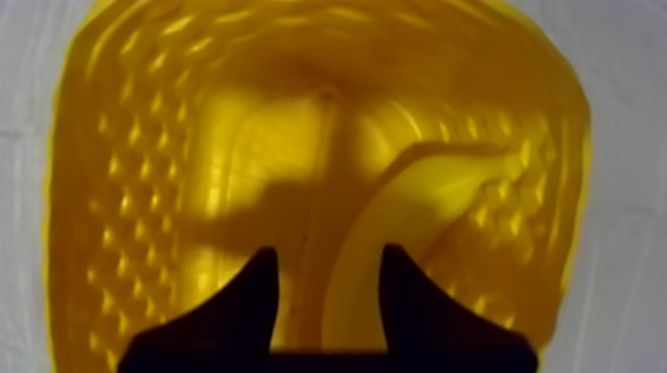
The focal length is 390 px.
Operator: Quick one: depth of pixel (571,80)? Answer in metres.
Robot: 0.217 m
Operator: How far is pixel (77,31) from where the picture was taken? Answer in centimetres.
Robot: 18.4 cm
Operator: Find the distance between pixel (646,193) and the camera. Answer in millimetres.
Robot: 230 mm
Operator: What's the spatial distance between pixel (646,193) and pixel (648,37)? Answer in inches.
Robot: 5.0 in
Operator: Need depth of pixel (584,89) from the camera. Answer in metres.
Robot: 0.219 m
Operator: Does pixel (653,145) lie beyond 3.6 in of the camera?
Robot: Yes
